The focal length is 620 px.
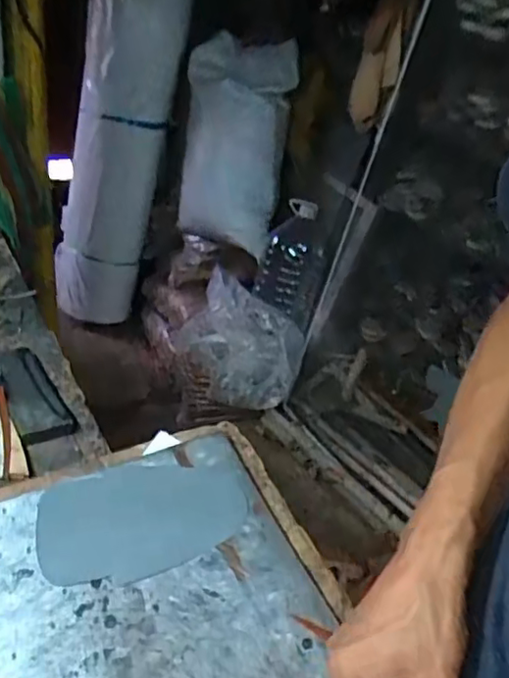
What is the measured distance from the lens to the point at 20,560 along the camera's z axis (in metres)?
0.46

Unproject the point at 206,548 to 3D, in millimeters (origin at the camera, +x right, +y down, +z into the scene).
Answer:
(-38, 163, 478)

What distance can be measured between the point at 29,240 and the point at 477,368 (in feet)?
3.10

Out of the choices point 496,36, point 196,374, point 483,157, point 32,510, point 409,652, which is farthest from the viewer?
point 196,374

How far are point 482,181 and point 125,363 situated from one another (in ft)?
4.28

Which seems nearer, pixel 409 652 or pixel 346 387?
pixel 409 652

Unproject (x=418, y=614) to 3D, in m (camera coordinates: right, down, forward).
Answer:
(0.090, 0.152, 0.340)

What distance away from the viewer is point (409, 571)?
0.36 meters

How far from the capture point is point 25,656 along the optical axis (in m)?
0.41

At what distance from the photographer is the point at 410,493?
1757 millimetres

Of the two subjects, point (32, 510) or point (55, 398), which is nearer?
point (32, 510)

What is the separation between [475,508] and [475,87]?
4.466ft

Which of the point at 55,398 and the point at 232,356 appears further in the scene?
the point at 232,356

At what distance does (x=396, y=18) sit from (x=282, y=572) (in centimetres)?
148.0

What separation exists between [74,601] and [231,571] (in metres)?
0.12

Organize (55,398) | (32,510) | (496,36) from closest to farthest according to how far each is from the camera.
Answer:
(32,510) → (55,398) → (496,36)

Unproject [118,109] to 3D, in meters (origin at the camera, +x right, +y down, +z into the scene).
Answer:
(-0.423, -0.713, 1.913)

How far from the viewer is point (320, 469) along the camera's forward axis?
1796 millimetres

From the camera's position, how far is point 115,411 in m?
1.79

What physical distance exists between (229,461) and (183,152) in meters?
1.67

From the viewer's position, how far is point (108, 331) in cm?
221.8

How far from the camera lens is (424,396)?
1793 mm

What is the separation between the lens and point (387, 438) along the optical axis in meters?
1.79
